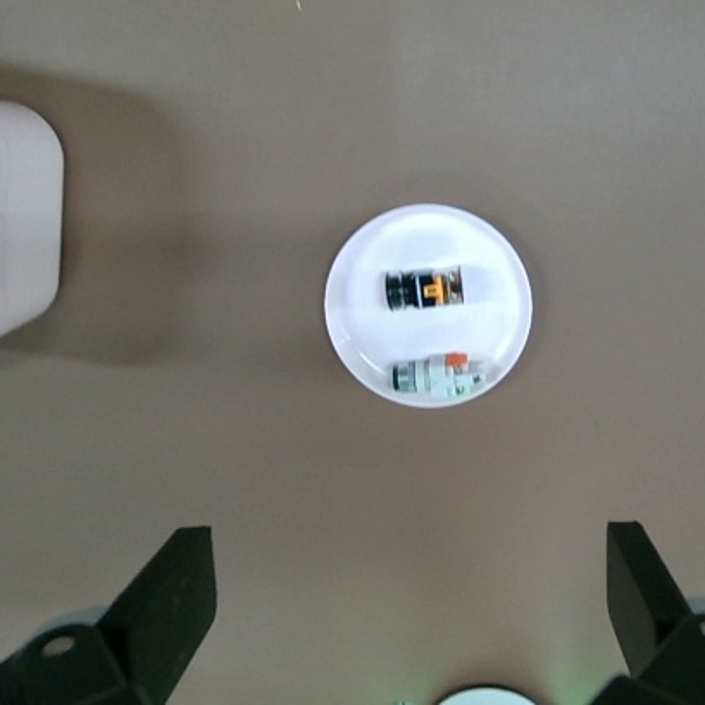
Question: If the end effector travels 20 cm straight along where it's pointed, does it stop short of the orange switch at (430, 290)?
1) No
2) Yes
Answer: 2

